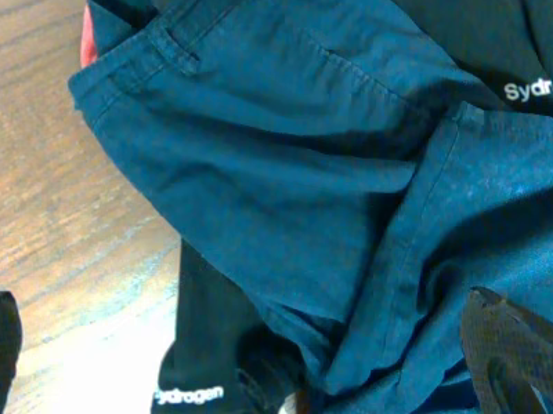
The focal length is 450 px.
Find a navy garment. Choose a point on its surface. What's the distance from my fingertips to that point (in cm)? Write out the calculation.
Where the fingertips would meet: at (235, 328), depth ≈ 9.5 cm
Navy garment: at (340, 166), depth ≈ 26.3 cm
Ahead = object depth - fingertip depth = 26.3 - 9.5 = 16.8 cm
Right of the fingertips ≈ 6.1 cm
Down from the fingertips ≈ -3.3 cm
Distance = √(ahead² + right² + down²) = √(16.8² + 6.1² + (-3.3)²) = 18.2 cm
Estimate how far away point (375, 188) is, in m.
0.262
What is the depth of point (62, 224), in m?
0.316
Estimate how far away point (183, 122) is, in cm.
25.6
